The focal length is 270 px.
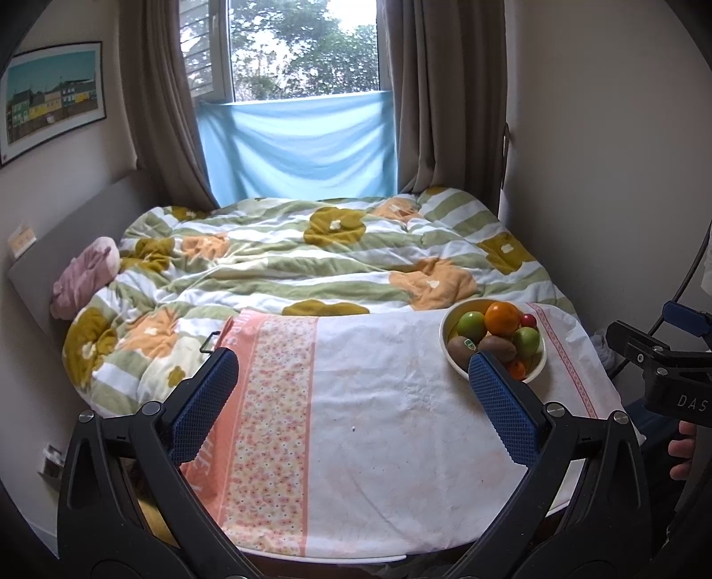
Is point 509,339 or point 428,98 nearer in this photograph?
point 509,339

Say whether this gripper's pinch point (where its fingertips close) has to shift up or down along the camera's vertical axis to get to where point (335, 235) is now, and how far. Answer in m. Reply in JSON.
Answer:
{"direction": "up", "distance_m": 0.174}

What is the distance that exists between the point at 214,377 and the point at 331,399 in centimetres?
31.8

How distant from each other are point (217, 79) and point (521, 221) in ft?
6.076

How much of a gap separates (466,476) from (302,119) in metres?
1.606

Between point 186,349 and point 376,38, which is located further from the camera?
point 376,38

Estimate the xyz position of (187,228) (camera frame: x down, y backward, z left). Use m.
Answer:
(-0.212, -1.138, 0.809)

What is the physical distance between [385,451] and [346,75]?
1610 millimetres

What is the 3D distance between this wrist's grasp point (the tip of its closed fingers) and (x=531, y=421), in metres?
0.089

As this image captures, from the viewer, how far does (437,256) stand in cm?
92.9

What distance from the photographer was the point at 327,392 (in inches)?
14.99

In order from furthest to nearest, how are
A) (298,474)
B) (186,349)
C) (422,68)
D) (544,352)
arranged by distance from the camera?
(422,68) > (186,349) > (544,352) > (298,474)

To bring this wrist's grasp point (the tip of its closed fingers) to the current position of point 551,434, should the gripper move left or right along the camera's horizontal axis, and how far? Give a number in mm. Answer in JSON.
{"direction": "right", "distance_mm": 57}

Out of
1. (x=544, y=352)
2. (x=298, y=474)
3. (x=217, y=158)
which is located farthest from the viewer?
(x=217, y=158)

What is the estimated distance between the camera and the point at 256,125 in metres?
1.323

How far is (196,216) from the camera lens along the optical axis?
1.344 m

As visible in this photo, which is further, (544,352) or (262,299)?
(262,299)

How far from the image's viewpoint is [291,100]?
4.149 ft

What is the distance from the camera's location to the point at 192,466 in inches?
10.24

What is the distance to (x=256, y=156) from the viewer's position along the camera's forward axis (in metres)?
1.428

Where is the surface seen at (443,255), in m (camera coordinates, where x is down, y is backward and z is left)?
(-0.057, -0.926, -0.311)

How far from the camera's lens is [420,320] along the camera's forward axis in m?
0.492

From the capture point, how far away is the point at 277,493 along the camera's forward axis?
25.0cm

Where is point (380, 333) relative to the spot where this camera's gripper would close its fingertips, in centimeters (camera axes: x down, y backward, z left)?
(7.2, -34.0, -4.5)

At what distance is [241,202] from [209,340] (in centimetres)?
88.9

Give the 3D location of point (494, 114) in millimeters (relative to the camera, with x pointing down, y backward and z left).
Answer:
(-826, -1128, -734)

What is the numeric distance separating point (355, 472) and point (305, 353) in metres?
0.217
